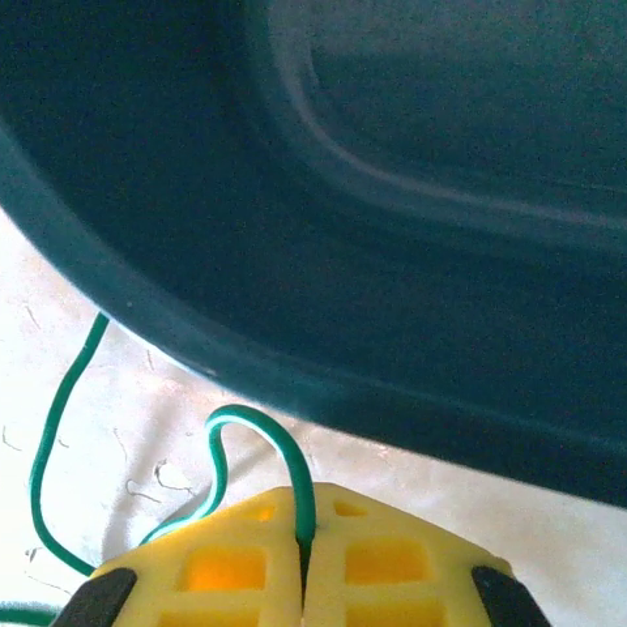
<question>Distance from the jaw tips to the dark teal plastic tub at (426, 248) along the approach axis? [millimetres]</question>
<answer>approx. 22 mm</answer>
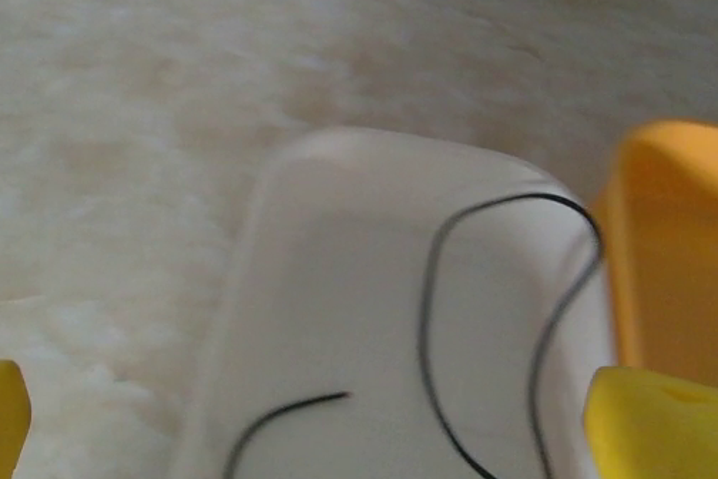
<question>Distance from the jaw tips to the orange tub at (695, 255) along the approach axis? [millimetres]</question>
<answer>approx. 211 mm</answer>
